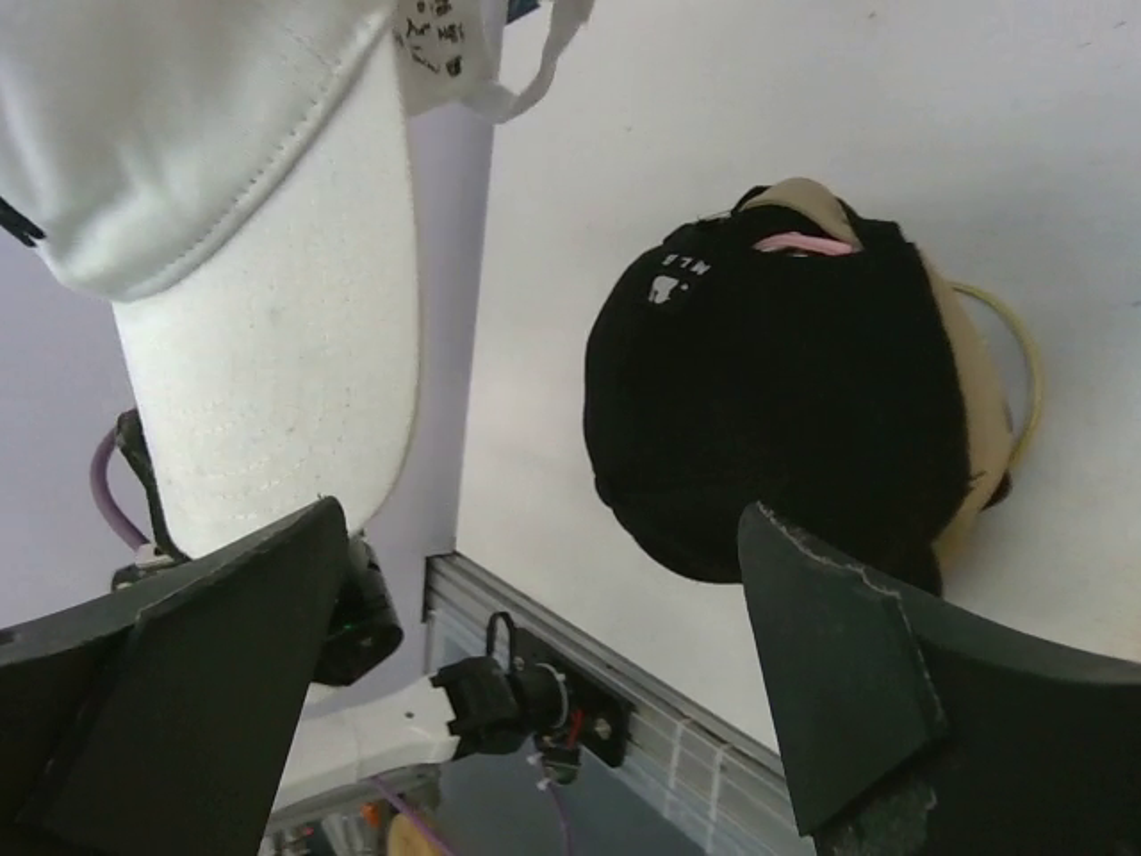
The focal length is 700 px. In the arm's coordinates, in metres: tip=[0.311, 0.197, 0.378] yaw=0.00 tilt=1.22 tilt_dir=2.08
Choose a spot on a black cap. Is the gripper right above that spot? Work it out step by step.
Black cap: pixel (785, 428)
Going straight down, the gripper lands at: (1098, 505)
Offset right in the image ≈ -0.037 m
Offset up in the image ≈ 0.029 m
Image right, in the arm's axes = (cos(yaw), sin(yaw)) = (cos(0.00), sin(0.00)) = (1.000, 0.000)
Image up, in the arm's axes = (-sin(yaw), cos(yaw)) = (0.000, 1.000)
Move = offset right * image right + offset up * image up = -0.037 * (1.000, 0.000) + 0.029 * (0.000, 1.000) = (-0.037, 0.029) m
Target = tip + move = (0.311, 0.197) + (-0.037, 0.029) = (0.274, 0.226) m
Length of the move = sqrt((-0.037)^2 + 0.029^2) = 0.047 m
Lined up (within 0.02 m)? 0.047 >= 0.02, so no
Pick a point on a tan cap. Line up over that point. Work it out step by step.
Tan cap: pixel (981, 402)
Going straight down, the gripper lands at: (1098, 505)
Offset right in the image ≈ 0.007 m (measured in the arm's xy plane; from this camera angle, the point appears left of the landing spot)
Offset up in the image ≈ 0.041 m
Image right, in the arm's axes = (cos(yaw), sin(yaw)) = (cos(0.00), sin(0.00)) = (1.000, 0.000)
Image up, in the arm's axes = (-sin(yaw), cos(yaw)) = (0.000, 1.000)
Move = offset right * image right + offset up * image up = 0.007 * (1.000, 0.000) + 0.041 * (0.000, 1.000) = (0.007, 0.041) m
Target = tip + move = (0.311, 0.197) + (0.007, 0.041) = (0.318, 0.238) m
Length of the move = sqrt(0.007^2 + 0.041^2) = 0.042 m
Lined up before the move (within 0.02 m)? 0.042 >= 0.02, so no
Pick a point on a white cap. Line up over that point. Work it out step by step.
White cap: pixel (232, 268)
Going straight down, the gripper lands at: (1098, 505)
Offset right in the image ≈ -0.054 m
Offset up in the image ≈ 0.057 m
Image right, in the arm's axes = (cos(yaw), sin(yaw)) = (cos(0.00), sin(0.00)) = (1.000, 0.000)
Image up, in the arm's axes = (-sin(yaw), cos(yaw)) = (0.000, 1.000)
Move = offset right * image right + offset up * image up = -0.054 * (1.000, 0.000) + 0.057 * (0.000, 1.000) = (-0.054, 0.057) m
Target = tip + move = (0.311, 0.197) + (-0.054, 0.057) = (0.257, 0.254) m
Length of the move = sqrt((-0.054)^2 + 0.057^2) = 0.079 m
Lined up before the move (within 0.02 m)? 0.079 >= 0.02, so no
